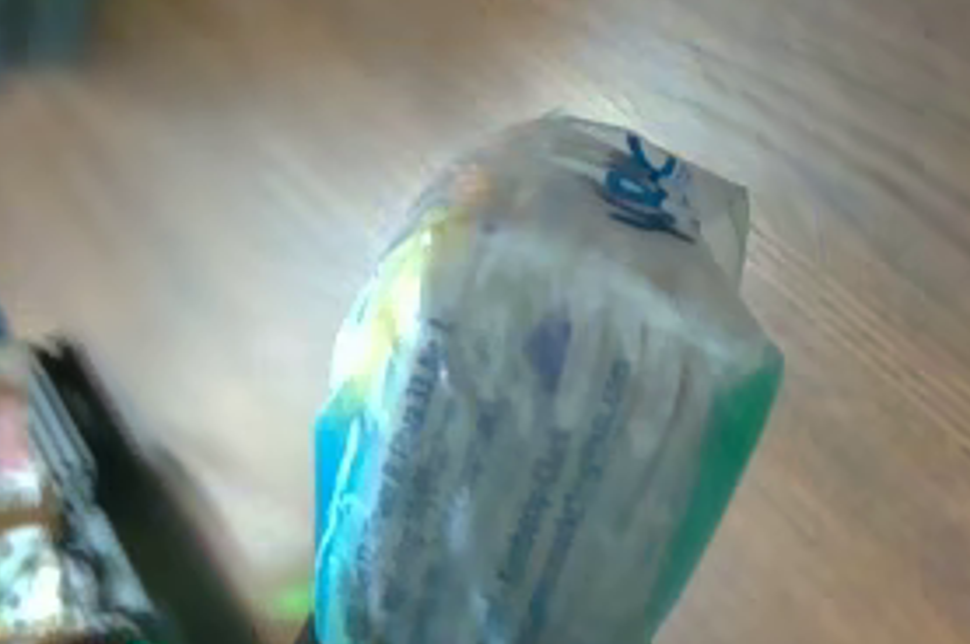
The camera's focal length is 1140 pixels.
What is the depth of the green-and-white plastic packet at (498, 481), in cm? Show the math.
Actual size ≈ 2.6 cm
Edges: (331, 396), (683, 576)
Size in pixels = √((683 - 331)² + (576 - 396)²) = 395 px
Distance = focal length × actual size / size in pixels = 1140 × 2.6 / 395 = 7.5 cm
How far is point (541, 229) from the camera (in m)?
0.076
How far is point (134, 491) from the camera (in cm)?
54.5
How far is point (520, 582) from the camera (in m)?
0.072
